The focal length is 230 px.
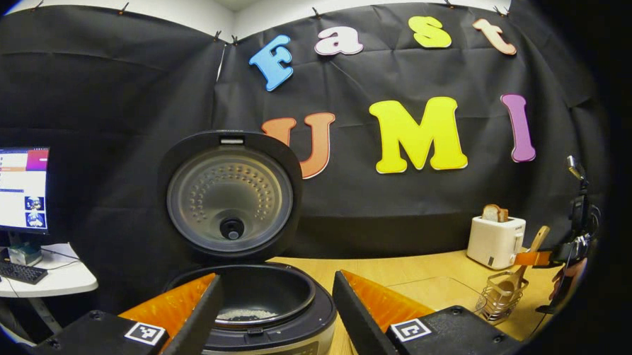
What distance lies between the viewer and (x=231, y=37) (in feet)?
3.462

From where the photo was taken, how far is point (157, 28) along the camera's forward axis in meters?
0.634

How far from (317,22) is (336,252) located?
1.181 metres

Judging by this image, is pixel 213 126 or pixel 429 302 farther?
pixel 213 126

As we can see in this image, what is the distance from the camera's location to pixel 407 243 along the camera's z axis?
72.0 cm

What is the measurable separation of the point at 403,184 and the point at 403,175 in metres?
0.032

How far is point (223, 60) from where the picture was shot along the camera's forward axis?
1.020m

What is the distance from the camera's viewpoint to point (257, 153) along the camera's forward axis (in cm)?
28.7

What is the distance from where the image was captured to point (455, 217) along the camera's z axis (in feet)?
2.152

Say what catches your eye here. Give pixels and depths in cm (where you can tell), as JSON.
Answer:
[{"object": "monitor", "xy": [6, 188]}, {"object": "toaster", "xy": [494, 242]}, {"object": "wooden spoon", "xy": [539, 237]}, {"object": "wire chopstick holder", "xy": [501, 296]}, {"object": "rice cooker", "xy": [260, 327], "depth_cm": 16.0}, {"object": "lid", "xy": [231, 194], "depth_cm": 31.0}]

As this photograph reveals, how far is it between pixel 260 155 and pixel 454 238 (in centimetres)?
74.6

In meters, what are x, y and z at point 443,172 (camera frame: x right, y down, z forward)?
(0.426, -0.021, 0.663)

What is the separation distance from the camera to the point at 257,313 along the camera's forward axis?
12.09 inches

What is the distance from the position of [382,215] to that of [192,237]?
23.57 inches

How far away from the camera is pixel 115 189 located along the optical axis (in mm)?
603

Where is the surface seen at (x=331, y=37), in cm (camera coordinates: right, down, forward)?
(9.9, -70.2, 82.1)

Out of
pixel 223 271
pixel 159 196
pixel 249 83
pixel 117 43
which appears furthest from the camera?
pixel 249 83

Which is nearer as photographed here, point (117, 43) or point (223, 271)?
point (223, 271)
